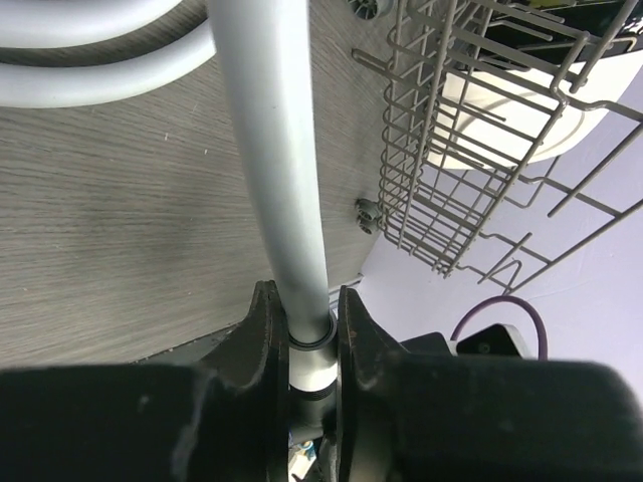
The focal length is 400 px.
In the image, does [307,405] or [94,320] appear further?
[94,320]

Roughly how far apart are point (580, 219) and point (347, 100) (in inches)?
22.39

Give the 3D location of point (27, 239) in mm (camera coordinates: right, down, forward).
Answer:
(-133, -2, 176)

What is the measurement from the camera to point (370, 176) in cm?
55.0

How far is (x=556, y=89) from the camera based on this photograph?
22.4cm

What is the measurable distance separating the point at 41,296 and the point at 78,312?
0.030m

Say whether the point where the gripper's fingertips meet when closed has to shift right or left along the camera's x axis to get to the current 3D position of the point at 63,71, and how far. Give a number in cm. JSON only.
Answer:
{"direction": "left", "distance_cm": 9.1}

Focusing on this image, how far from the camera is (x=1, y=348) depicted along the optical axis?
0.194 metres

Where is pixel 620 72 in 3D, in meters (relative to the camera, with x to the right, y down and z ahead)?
(0.330, -0.189, 0.432)

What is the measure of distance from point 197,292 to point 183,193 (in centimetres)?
10.7

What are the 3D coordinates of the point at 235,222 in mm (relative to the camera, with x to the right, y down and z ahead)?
(-70, -17, 318)

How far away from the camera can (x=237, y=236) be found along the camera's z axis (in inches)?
13.11

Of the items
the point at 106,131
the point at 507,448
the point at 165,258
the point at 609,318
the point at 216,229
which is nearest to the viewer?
the point at 507,448

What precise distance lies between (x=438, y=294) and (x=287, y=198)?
0.788 meters

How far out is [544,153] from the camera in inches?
22.14

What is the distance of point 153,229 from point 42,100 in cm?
11.0

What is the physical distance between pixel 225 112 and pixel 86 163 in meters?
0.089

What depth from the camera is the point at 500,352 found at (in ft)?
0.876

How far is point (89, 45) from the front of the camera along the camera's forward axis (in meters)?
0.153

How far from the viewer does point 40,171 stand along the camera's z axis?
165 mm

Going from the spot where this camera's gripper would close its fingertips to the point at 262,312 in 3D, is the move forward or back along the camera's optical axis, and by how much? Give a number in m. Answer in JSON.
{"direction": "back", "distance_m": 0.041}

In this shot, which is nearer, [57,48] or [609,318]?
[57,48]

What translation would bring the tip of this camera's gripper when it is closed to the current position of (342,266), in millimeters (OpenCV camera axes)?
(37, 23, 540)

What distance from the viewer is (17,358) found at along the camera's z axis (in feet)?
0.674

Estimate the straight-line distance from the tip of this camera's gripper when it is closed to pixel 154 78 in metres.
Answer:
0.117

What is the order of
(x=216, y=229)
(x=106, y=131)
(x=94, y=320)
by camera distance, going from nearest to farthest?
(x=106, y=131)
(x=94, y=320)
(x=216, y=229)

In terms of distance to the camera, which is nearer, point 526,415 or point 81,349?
point 526,415
